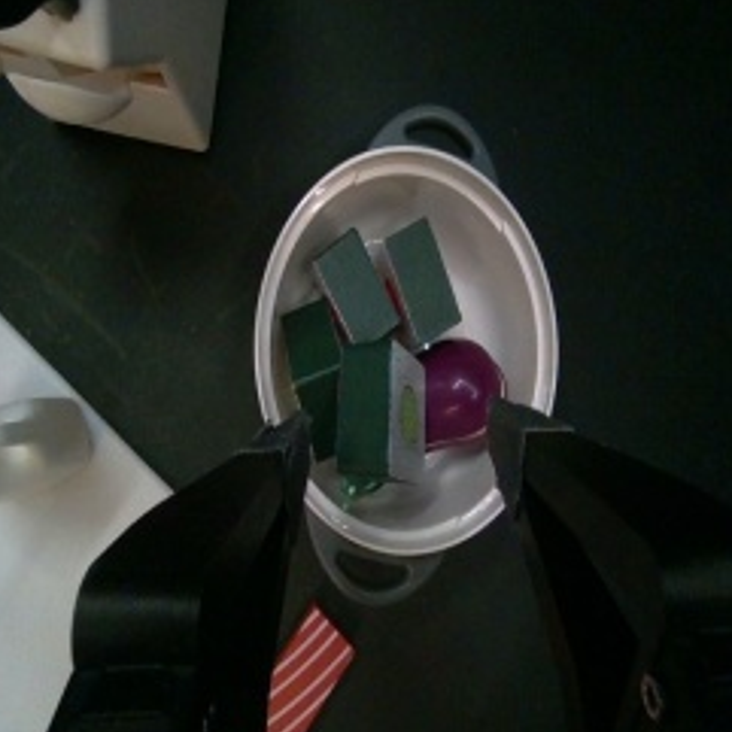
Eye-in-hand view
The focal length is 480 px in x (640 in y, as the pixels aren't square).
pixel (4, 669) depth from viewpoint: 20.7 centimetres
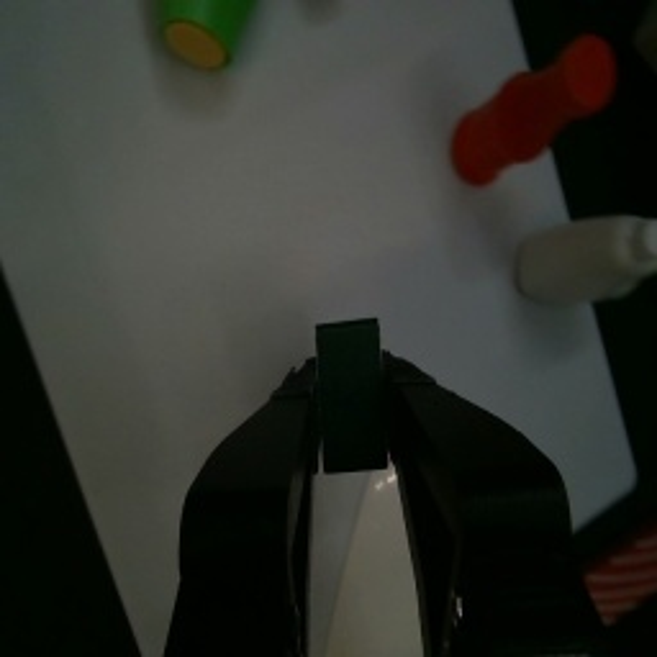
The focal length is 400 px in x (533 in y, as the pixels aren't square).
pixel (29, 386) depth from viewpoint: 17.7 centimetres
